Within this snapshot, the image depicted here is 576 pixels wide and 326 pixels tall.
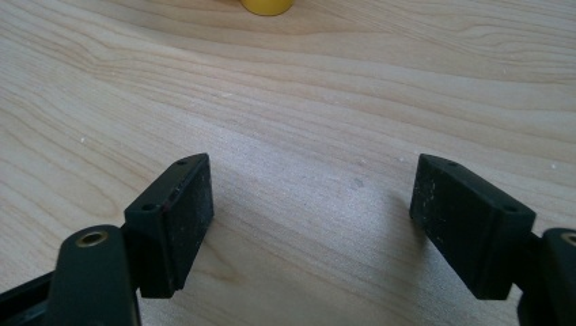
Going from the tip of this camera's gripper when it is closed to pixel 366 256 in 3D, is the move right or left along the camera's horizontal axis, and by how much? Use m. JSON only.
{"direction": "right", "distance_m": 0.017}

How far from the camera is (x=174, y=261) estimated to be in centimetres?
6.6

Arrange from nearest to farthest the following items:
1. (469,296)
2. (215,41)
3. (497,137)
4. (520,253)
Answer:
(520,253) < (469,296) < (497,137) < (215,41)

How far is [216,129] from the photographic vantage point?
0.398 ft

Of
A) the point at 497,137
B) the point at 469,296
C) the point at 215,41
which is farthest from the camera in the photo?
the point at 215,41

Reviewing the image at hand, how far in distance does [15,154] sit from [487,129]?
0.19m

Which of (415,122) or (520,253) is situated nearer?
(520,253)

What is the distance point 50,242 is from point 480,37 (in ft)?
0.68

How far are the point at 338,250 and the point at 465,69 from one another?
106mm

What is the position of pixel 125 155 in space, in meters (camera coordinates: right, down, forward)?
(-0.064, -0.003, 0.116)

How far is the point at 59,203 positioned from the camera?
10.7 centimetres

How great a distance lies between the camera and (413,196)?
0.10 meters

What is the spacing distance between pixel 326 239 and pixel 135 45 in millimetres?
130

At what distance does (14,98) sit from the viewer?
5.10 inches

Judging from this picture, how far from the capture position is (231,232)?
101 millimetres

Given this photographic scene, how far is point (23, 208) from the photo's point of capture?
0.11 meters

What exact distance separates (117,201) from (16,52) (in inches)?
4.11

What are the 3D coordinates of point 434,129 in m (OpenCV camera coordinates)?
(0.060, -0.014, 0.121)

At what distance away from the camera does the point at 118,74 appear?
13.6 cm

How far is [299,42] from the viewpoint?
0.15 meters

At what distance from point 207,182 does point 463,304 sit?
0.09m

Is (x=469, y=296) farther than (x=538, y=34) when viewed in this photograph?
No

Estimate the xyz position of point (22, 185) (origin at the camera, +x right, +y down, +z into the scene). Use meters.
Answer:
(-0.099, 0.009, 0.110)

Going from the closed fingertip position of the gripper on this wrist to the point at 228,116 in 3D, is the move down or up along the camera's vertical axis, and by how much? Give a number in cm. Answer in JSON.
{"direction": "up", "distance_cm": 2.6}

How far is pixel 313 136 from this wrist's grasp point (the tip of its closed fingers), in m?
0.02

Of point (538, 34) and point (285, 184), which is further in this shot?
point (538, 34)

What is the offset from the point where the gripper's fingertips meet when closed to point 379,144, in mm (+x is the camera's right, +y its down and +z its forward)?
(28, -14, 5)
